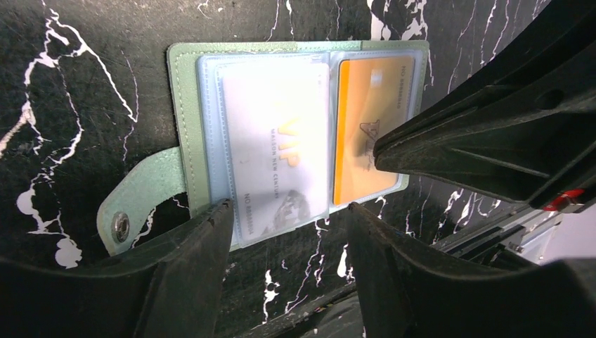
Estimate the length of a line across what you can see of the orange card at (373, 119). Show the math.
Physical span ≈ 8.6 cm
Endpoints: (369, 195), (377, 58)
Apparent span = sqrt((377 - 369)^2 + (195 - 58)^2) = 137 px
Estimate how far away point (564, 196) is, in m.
0.142
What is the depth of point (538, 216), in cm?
48.4
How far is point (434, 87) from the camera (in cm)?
22.2
